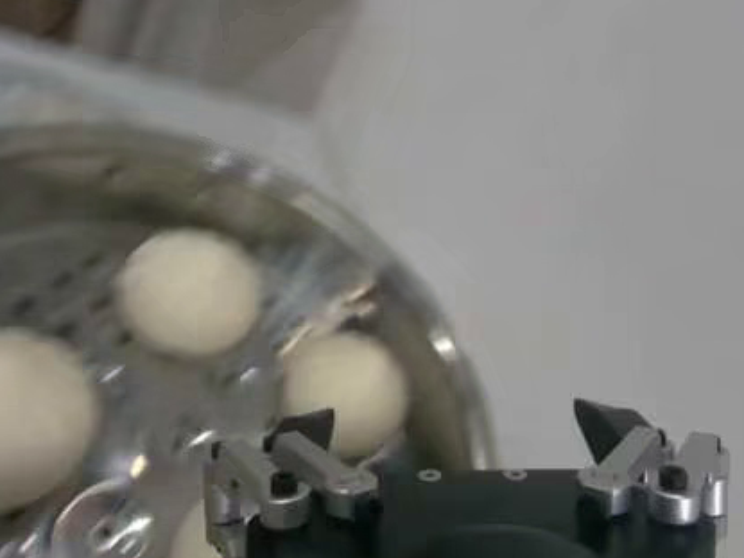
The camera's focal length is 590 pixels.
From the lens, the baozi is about 12 in away.
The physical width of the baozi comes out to 3 in.
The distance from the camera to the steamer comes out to 14 in.
